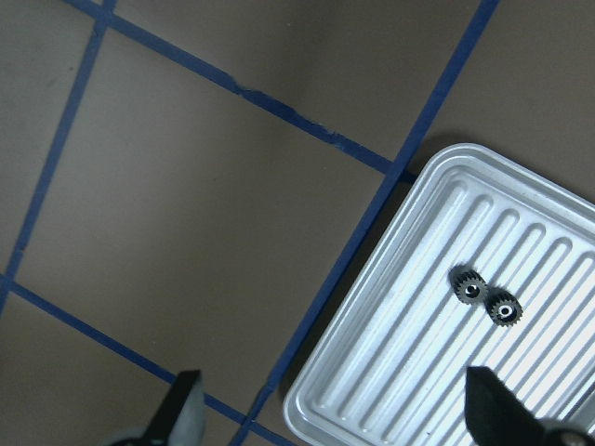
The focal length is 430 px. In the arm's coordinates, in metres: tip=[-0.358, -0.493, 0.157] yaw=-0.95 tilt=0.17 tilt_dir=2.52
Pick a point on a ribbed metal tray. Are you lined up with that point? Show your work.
Ribbed metal tray: pixel (381, 381)
Spot straight below the gripper: (350, 268)
Offset right in the image: about 0.023 m
Offset up in the image: about -0.089 m
Image right, in the arm's axes = (cos(yaw), sin(yaw)) = (cos(-0.95), sin(-0.95)) = (0.582, -0.813)
Image up, in the arm's axes = (-sin(yaw), cos(yaw)) = (0.813, 0.582)
Move = offset right * image right + offset up * image up = 0.023 * (0.582, -0.813) + (-0.089) * (0.813, 0.582) = (-0.059, -0.070) m
New position = tip + move = (-0.358, -0.493) + (-0.059, -0.070) = (-0.417, -0.563) m
Distance to move = sqrt((-0.059)^2 + (-0.070)^2) = 0.092 m
Lined up (within 0.02 m)? 0.092 >= 0.02, so no
